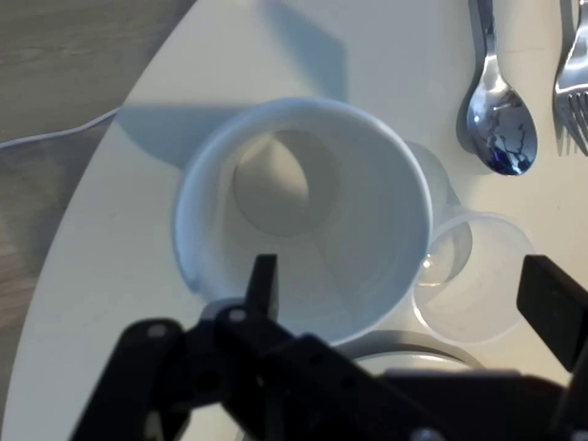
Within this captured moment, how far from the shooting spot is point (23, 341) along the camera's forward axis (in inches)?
11.03

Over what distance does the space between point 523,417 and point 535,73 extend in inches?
9.50

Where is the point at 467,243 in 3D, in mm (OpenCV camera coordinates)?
(112, 15, 286)

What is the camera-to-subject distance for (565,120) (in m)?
0.27

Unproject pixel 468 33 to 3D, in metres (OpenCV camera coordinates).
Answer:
(0.100, -0.108, 0.255)

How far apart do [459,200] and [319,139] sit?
0.10m

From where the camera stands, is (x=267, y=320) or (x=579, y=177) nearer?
(x=267, y=320)

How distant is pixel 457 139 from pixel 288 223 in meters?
0.12

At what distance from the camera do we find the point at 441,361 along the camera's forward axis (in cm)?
29.2

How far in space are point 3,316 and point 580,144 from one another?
1.27 meters

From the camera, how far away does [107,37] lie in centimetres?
96.3

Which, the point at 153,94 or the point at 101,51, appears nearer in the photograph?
the point at 153,94

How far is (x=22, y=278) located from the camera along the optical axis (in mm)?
1112

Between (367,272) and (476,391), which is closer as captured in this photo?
(476,391)

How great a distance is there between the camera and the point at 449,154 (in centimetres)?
27.1

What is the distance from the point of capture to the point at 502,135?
0.810ft

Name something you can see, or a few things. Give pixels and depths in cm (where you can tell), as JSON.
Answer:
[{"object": "fork", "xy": [581, 85], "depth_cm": 26.1}, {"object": "spoon", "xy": [502, 125], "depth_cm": 24.8}, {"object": "pot lid", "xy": [414, 362]}]

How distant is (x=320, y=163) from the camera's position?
262mm
